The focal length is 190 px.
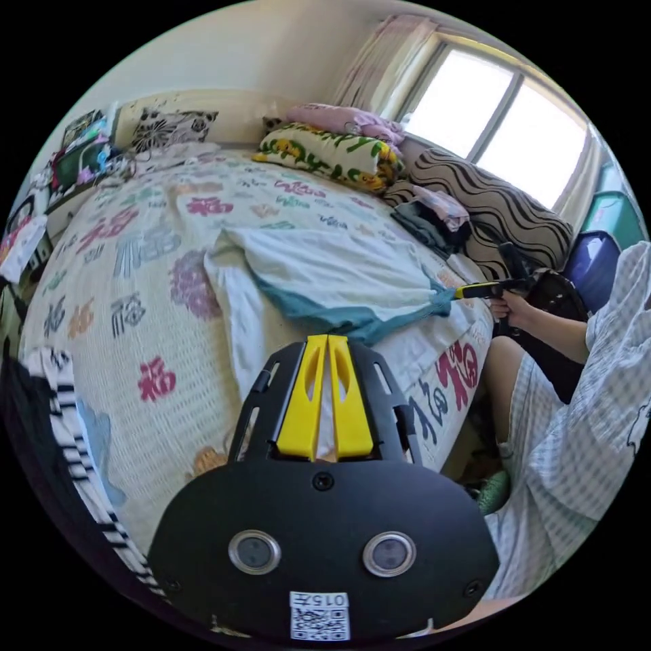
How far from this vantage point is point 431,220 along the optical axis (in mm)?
879

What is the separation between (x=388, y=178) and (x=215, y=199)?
4.664 feet

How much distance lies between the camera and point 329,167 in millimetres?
1088

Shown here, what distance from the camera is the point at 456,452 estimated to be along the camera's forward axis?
0.921m

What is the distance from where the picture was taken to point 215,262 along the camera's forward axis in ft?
1.076

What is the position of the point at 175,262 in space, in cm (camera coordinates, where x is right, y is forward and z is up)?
(-31.4, 29.5, 14.1)

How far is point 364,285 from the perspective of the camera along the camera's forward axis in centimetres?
42.4

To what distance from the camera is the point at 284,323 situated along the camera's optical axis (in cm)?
29.6

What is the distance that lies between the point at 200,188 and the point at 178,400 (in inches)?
31.68

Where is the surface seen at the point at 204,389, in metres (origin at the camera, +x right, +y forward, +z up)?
(-0.162, 0.208, -0.074)

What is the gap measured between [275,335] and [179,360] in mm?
146

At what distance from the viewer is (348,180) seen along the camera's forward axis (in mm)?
1134

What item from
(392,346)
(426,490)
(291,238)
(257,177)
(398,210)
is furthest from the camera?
(398,210)

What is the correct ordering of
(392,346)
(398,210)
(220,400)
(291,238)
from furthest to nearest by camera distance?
(398,210) → (291,238) → (392,346) → (220,400)

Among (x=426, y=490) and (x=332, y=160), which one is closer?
(x=426, y=490)

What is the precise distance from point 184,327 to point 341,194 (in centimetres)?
108.9

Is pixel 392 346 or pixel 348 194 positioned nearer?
pixel 392 346

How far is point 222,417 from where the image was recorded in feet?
0.654

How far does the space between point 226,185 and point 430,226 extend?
40.90 inches

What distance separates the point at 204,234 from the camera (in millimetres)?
367

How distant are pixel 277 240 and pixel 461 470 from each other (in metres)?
1.522

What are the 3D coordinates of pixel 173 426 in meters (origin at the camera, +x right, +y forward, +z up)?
(-0.187, 0.165, -0.113)

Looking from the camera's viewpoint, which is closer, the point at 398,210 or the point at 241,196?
the point at 241,196
